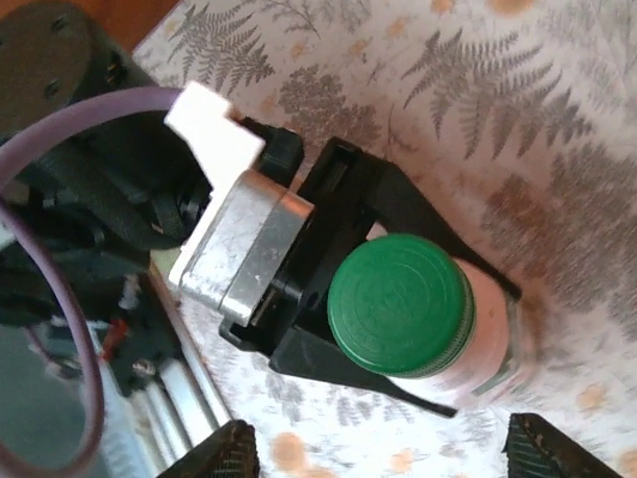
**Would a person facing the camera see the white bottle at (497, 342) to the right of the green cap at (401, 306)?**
No.

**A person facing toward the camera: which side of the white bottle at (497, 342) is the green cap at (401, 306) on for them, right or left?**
Right.

